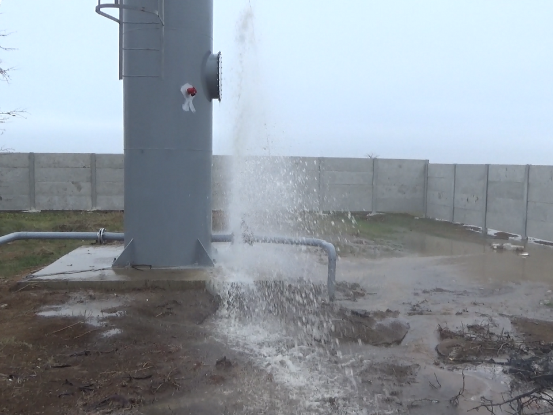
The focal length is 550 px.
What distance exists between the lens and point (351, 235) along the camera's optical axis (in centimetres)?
1367

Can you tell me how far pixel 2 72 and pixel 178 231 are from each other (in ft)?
32.8

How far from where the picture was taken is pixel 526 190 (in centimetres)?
1345

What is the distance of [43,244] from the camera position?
11.1 metres

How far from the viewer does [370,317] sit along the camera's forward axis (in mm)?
5837

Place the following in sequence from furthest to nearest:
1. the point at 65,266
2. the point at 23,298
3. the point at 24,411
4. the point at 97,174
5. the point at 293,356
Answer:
the point at 97,174 → the point at 65,266 → the point at 23,298 → the point at 293,356 → the point at 24,411

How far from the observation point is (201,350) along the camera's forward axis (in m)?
4.57

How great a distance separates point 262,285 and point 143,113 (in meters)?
2.56

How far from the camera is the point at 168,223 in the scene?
22.6 ft

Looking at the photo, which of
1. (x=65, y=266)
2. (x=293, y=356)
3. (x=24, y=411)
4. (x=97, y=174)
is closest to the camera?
(x=24, y=411)

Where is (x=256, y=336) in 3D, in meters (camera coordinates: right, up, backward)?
(-0.19, -1.19, -5.04)

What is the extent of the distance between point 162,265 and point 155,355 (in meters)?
2.62

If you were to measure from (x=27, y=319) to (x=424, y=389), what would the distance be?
3640mm

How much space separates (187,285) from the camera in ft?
20.6

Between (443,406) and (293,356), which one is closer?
(443,406)

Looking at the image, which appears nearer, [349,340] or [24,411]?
[24,411]

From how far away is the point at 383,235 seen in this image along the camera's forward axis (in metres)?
13.7

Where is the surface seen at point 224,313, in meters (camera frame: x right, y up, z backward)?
(-0.54, -1.11, -5.73)

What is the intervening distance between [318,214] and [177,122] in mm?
12997

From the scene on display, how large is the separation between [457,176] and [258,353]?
1355cm

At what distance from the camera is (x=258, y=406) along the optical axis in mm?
3618

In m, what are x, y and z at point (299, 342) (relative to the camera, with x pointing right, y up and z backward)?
(0.21, -1.22, -4.95)

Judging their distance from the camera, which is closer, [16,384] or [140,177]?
[16,384]
